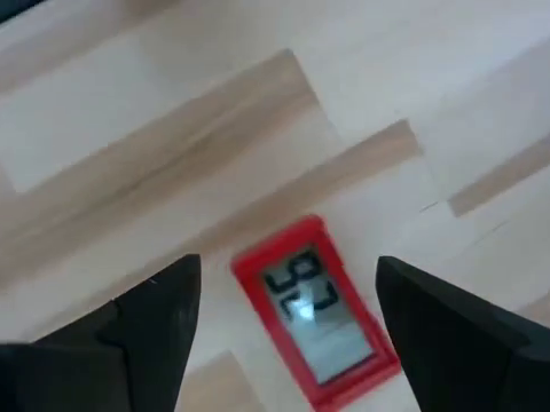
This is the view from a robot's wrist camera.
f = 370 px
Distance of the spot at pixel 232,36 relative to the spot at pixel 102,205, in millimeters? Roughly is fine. 76
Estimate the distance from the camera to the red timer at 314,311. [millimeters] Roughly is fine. 139
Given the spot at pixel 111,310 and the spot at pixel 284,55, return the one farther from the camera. spot at pixel 284,55
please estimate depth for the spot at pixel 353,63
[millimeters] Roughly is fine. 138
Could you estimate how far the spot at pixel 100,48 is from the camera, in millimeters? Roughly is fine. 127
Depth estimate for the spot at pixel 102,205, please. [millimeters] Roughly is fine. 129
